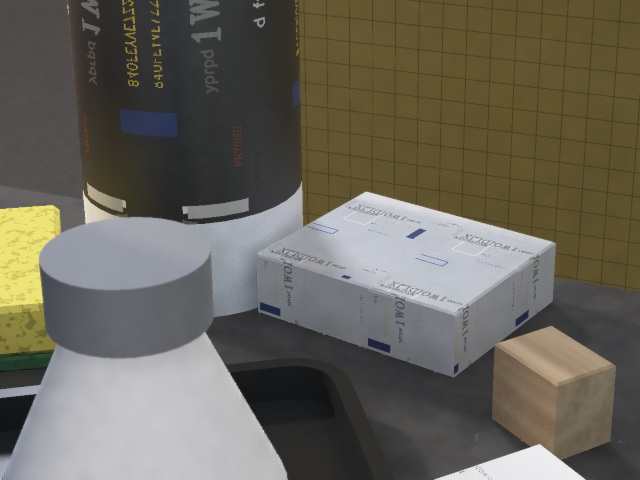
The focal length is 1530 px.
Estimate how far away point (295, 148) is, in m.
0.60
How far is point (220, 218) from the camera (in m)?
0.58
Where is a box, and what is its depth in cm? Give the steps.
Position in the image: (407, 281)
Edge pixels: (268, 246), (531, 317)
Apparent span = sqrt((531 - 268)^2 + (317 - 246)^2) = 272 px
Real span: about 10.4 cm
Distance = focal length * real span / apparent span = 1530 * 10.4 / 272 = 58.5 cm
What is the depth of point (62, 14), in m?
3.74
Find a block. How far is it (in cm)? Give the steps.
Position in the image: (553, 392)
Edge pixels: (493, 390), (613, 395)
Apparent span = sqrt((613 - 493)^2 + (395 - 390)^2) = 120 px
Real span: about 4.1 cm
Distance = focal length * real span / apparent span = 1530 * 4.1 / 120 = 52.3 cm
